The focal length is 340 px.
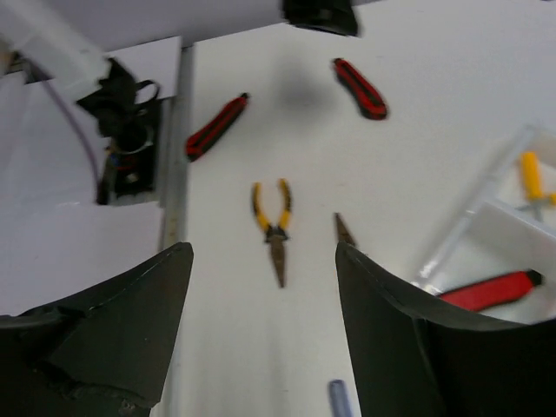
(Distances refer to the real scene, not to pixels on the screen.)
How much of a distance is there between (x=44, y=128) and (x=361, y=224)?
65.7cm

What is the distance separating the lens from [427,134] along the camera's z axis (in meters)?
0.515

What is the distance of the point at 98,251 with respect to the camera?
0.514 metres

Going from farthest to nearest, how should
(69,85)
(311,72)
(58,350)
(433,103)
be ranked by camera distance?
1. (311,72)
2. (433,103)
3. (69,85)
4. (58,350)

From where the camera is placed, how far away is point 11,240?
1.832 feet

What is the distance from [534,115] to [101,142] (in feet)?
2.373

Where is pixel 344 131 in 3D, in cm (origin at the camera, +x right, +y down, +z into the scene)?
(10.6, -13.1, 54.4)

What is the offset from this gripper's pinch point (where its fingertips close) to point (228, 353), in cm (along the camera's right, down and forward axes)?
(-5.5, 15.4, 26.4)

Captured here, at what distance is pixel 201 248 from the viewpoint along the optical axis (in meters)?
0.488

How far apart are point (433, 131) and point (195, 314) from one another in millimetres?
436

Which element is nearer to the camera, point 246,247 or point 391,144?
point 246,247

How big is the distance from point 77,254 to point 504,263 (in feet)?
1.941

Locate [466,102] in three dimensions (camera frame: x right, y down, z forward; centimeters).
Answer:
(29.6, -17.6, 53.1)

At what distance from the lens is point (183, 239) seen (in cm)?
50.3

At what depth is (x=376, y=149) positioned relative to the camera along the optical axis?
517mm

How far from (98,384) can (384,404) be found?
0.228 feet

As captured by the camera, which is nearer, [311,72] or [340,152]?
[340,152]

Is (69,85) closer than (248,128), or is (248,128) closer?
(69,85)

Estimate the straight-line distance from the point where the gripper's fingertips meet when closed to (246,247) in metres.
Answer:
0.331

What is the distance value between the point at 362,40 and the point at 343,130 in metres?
0.225

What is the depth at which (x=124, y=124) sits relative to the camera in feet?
1.705

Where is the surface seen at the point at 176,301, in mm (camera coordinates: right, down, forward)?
(-39, 33, 130)

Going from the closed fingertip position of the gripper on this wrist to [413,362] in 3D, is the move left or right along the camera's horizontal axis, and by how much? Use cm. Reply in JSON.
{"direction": "right", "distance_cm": 3.4}

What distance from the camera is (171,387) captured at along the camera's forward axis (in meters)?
0.406

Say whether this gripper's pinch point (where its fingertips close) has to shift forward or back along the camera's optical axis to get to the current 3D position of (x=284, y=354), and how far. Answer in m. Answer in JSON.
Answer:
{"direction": "forward", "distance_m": 0.252}

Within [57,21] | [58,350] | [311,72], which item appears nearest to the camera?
[58,350]

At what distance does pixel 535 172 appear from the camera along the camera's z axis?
0.434 metres
